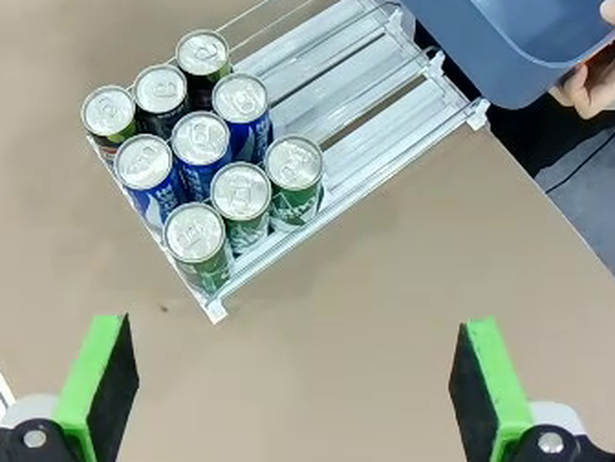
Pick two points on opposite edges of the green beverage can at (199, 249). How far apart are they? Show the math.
Real size ≈ 4.7 cm
Endpoints: (174, 261), (225, 238)
Apparent size = sqrt((225 - 174)^2 + (261 - 238)^2) = 56 px
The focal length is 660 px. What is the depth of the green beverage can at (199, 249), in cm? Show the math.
Distance from the camera = focal length * real size / apparent size = 660 * 4.7 / 56 = 55.4 cm
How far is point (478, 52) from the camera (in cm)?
48.6
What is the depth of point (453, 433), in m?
0.61
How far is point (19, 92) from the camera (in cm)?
75.1
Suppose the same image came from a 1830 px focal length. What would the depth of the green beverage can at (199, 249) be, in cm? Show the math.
Distance from the camera = focal length * real size / apparent size = 1830 * 4.7 / 56 = 153.6 cm
